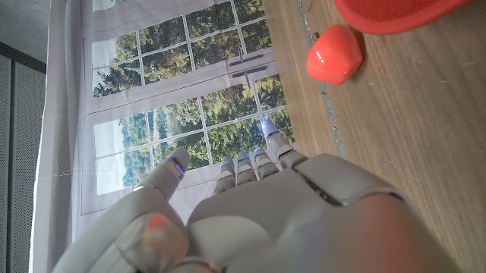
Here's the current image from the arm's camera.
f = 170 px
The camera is 148 millimetres above the work surface.
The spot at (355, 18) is 54 millimetres above the work surface.
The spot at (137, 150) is 524 millimetres above the work surface.
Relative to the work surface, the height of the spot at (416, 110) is 0 millimetres.
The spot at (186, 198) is 371 millimetres above the work surface.
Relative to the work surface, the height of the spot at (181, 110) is 357 millimetres.
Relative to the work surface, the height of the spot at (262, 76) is 54 millimetres.
